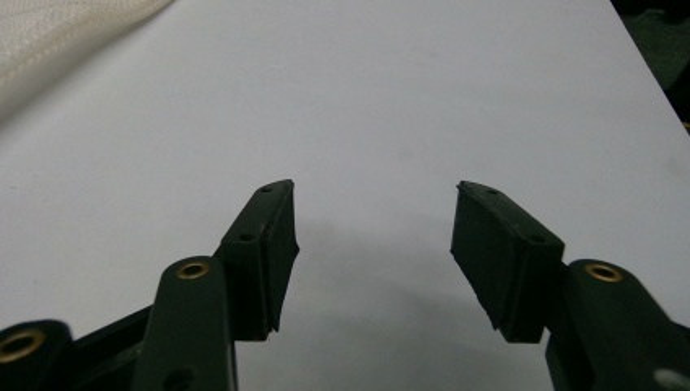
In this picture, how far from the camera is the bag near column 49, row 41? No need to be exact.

23 cm

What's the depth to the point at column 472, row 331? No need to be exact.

12 cm

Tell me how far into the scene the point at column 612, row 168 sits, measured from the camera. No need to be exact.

16 cm

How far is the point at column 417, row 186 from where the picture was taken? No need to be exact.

15 cm

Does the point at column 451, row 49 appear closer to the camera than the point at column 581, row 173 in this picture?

nope

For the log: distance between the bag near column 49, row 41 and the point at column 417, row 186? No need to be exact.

26 cm

